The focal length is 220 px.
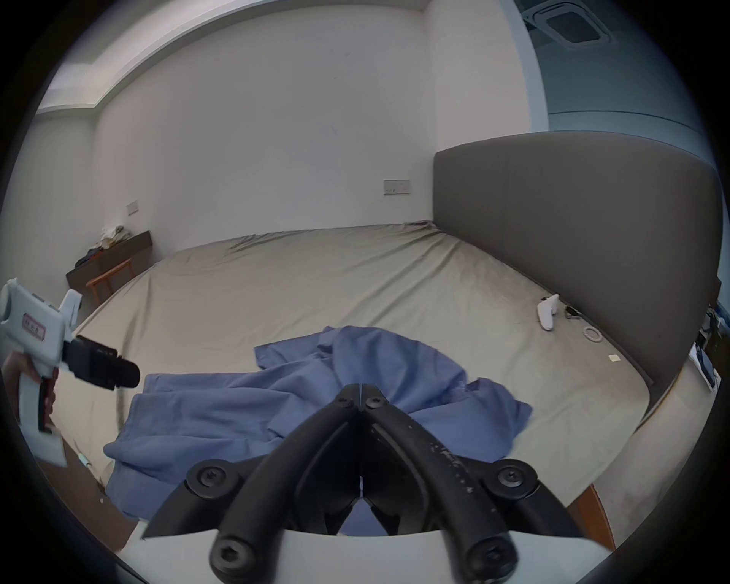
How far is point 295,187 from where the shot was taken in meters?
1.227

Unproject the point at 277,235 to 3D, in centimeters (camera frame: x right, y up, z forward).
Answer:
(-54.1, 34.8, 123.5)

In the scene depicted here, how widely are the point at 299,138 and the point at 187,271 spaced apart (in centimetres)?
100.5

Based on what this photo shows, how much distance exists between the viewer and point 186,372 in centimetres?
30.4

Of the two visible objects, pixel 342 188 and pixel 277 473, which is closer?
pixel 277 473

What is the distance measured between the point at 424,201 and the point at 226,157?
1.381 meters

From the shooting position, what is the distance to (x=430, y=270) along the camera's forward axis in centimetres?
67.6

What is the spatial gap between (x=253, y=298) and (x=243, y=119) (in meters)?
1.302

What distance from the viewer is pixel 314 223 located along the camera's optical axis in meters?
1.348

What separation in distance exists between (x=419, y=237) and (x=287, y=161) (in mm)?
942

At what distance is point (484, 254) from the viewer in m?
0.814

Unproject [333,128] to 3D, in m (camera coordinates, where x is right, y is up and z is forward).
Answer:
(-0.197, 1.017, 1.081)

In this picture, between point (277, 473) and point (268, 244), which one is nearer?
point (277, 473)

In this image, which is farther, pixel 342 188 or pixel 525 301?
pixel 342 188

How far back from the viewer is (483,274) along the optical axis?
2.111 ft

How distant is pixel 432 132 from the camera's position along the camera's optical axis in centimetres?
112.3

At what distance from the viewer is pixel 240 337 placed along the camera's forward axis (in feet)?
1.324
